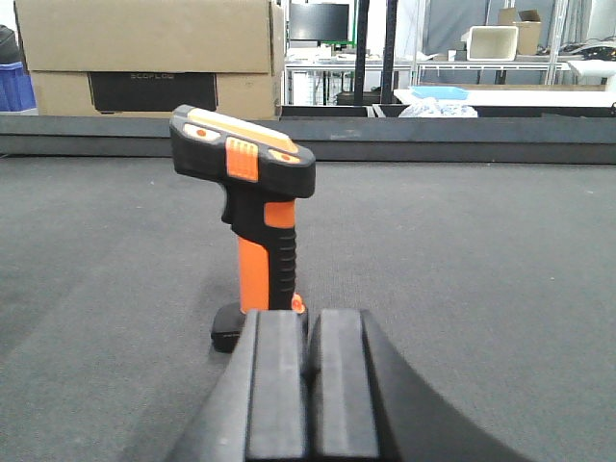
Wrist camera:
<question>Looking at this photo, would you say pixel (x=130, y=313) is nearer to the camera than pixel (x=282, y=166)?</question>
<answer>no</answer>
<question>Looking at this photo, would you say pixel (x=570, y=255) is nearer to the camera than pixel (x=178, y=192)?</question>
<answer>yes</answer>
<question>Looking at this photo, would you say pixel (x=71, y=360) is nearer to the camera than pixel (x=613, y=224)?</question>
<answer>yes</answer>
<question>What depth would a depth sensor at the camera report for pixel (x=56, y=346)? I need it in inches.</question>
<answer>15.2 in</answer>
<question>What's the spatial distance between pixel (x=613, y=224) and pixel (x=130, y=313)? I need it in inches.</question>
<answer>23.7 in</answer>
